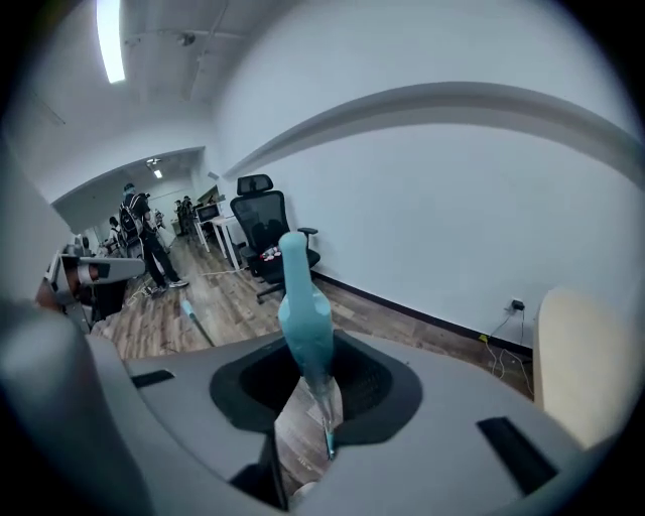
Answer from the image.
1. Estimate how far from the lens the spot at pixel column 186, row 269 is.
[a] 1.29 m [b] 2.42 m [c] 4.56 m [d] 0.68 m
b
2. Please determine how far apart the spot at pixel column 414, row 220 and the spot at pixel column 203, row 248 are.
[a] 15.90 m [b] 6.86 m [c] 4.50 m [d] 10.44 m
c
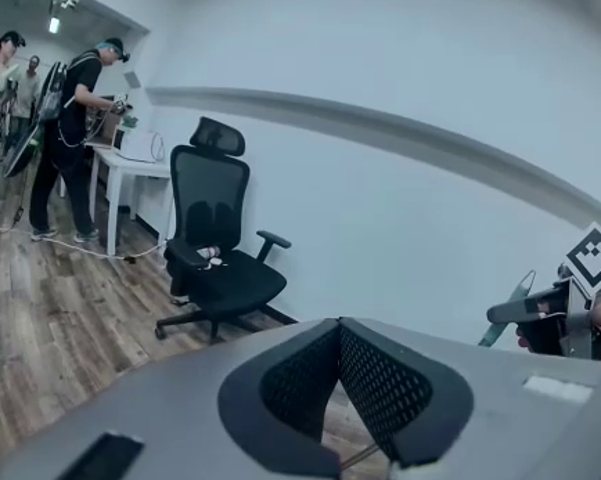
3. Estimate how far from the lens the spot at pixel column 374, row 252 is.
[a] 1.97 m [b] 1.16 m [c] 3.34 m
b
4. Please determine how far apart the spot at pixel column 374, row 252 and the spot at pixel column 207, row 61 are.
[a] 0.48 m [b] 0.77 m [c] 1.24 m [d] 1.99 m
d
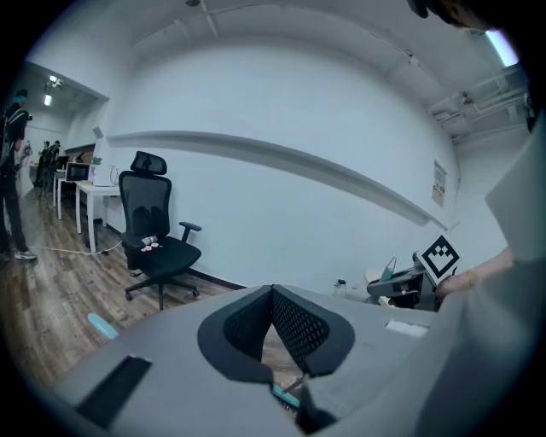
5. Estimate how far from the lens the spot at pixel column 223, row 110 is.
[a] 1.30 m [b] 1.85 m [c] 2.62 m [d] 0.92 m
d
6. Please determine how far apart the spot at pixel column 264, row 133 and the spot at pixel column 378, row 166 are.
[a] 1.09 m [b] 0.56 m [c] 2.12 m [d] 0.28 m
a
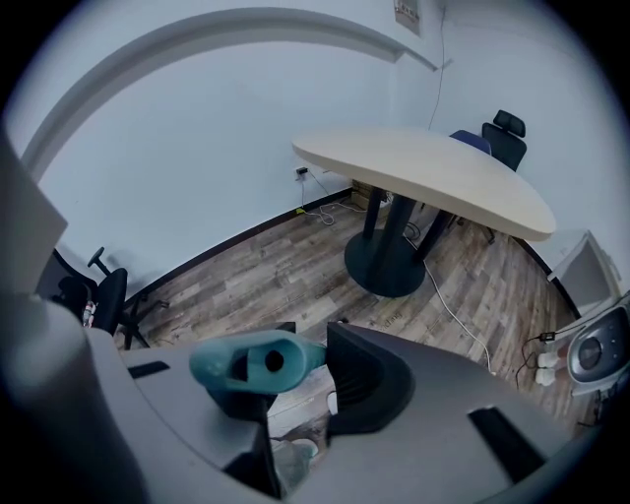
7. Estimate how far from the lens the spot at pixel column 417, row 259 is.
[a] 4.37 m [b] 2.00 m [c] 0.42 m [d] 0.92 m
d
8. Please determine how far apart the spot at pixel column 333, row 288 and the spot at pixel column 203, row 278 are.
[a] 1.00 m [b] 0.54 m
a
